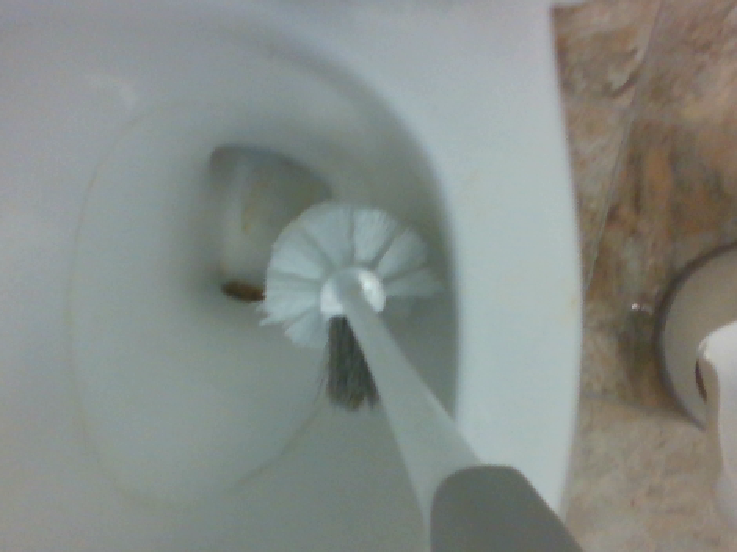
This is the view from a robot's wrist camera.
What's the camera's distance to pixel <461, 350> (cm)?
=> 33.5 centimetres.
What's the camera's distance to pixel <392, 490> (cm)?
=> 40.1 centimetres.
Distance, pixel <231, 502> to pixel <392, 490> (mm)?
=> 134 millimetres.
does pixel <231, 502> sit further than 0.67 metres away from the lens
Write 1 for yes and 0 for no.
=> 0
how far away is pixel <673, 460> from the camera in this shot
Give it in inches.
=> 27.2 inches.
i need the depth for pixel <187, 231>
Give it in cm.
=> 57.5 centimetres.
